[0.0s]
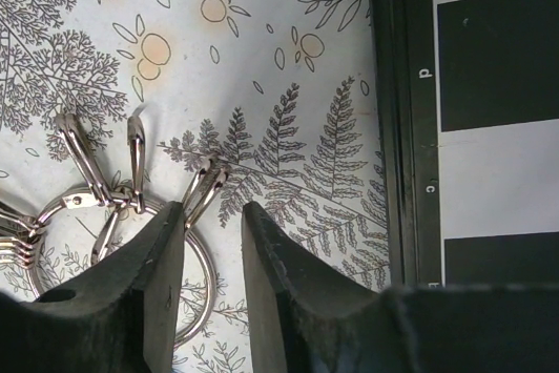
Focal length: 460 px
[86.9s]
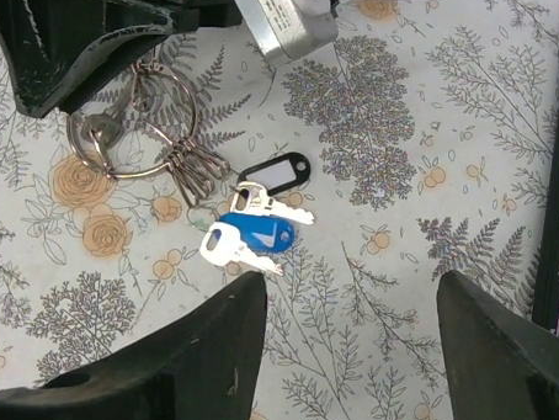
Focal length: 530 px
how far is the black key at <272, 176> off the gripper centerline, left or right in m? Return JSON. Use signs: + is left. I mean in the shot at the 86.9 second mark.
{"left_m": 0.052}
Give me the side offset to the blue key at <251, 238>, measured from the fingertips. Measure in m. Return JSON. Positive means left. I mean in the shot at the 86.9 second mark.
{"left_m": 0.061}
